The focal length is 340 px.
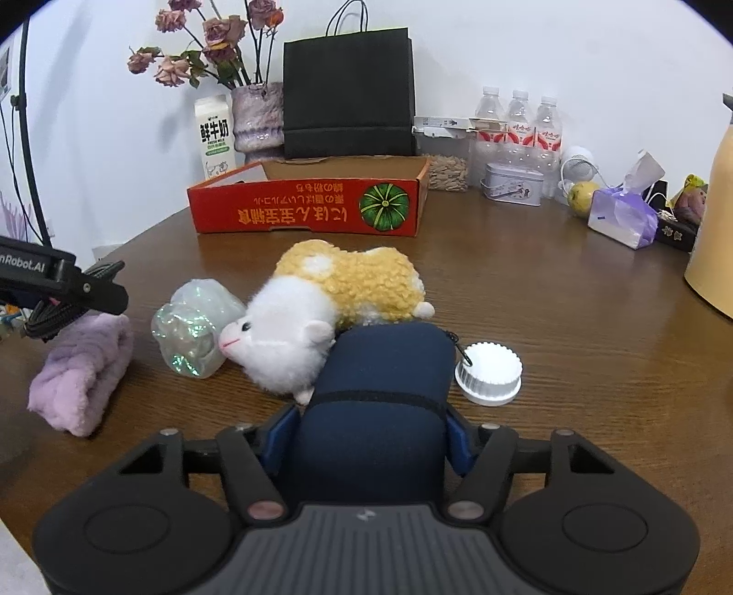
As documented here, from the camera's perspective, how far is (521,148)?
0.560 m

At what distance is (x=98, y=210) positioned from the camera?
908 millimetres

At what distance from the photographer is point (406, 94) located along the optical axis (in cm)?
49.2

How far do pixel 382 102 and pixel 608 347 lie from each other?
1.777 ft

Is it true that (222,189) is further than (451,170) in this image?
No

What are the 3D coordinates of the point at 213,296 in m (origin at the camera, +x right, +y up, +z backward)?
(-0.096, 0.021, -0.197)

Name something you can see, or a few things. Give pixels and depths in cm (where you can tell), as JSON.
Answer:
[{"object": "yellow jug", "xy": [715, 220]}, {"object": "tin", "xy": [513, 188], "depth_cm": 53.8}, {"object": "black paper bag", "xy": [348, 87], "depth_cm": 51.2}, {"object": "white cap", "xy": [490, 373], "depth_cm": 18.1}, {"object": "navy pouch", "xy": [380, 389], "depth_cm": 12.5}, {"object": "yellow-and-white plush toy", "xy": [330, 298], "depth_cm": 19.9}]

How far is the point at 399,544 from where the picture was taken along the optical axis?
48 mm

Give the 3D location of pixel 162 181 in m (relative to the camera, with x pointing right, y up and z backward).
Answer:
(-0.611, 0.444, -0.812)

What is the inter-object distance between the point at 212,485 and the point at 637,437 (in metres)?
0.235

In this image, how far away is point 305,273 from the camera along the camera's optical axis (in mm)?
204

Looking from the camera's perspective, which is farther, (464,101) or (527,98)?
(464,101)

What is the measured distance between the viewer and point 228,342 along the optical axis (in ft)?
0.577

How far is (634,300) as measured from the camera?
0.276 m

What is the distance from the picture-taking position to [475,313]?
261 mm

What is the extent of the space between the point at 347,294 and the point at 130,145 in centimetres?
106.0

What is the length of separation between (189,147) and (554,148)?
89.4 cm

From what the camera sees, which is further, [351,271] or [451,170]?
[451,170]
